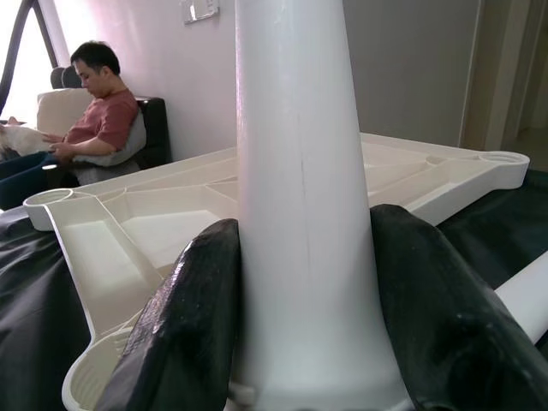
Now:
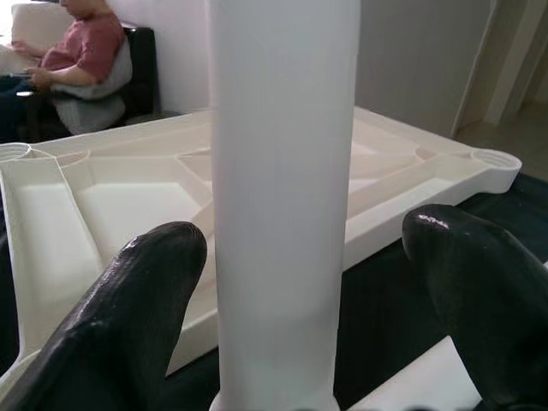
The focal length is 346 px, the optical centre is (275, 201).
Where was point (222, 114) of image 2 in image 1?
moved
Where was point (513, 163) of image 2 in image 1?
[520, 159]
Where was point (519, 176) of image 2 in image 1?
[529, 171]
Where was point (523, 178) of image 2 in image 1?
[534, 174]
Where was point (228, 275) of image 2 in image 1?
moved
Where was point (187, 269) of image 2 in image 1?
on the gripper
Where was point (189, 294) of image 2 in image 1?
on the gripper
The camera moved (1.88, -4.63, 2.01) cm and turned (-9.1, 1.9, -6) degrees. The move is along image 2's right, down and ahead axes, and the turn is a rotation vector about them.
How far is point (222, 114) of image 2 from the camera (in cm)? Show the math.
Match in image 1: it moved, so can't triangulate
Depth by eye ≈ 8.9 cm
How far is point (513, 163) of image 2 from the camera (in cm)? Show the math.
Match in image 1: (520, 159)
Lens distortion: small
Corrected for the turn = (520, 159) rotated by (9.1, -1.9, 6) degrees = (515, 129)
Shift in y = 129 - 163 = -34 px
Pixels from centre = 129 - 201 = -72 px
Depth = (focal length · move down - pixels from centre · move ahead) / shift = (346 · (-4.63) - (-72) · 2.01) / (-34) = (-1601.98 - (-144.72)) / (-34) = -1457.26 / (-34) = 42.9 cm
